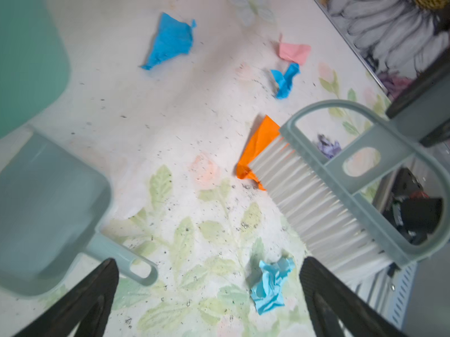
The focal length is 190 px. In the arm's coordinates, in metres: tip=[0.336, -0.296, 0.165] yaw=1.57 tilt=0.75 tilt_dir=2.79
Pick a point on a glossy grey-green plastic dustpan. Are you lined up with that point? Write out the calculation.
Glossy grey-green plastic dustpan: at (18, 240)
Where the gripper would land if it went straight down: (171, 235)
Error right in the picture ≈ -0.150 m
Error up in the picture ≈ 0.001 m
Picture right, in the arm's axes = (cos(yaw), sin(yaw)) = (cos(1.57), sin(1.57)) = (0.001, 1.000)
Picture up, in the arm's axes = (-sin(yaw), cos(yaw)) = (-1.000, 0.001)
Move = error right × picture right + error up × picture up = -0.150 × (0.001, 1.000) + 0.001 × (-1.000, 0.001) = (-0.001, -0.150) m
Target = tip + move = (0.336, -0.296) + (-0.001, -0.150) = (0.335, -0.446) m
Length of the move = √((-0.001)² + (-0.150)²) = 0.150 m
Lined up (within 0.02 m)? 0.150 ≥ 0.02, so no
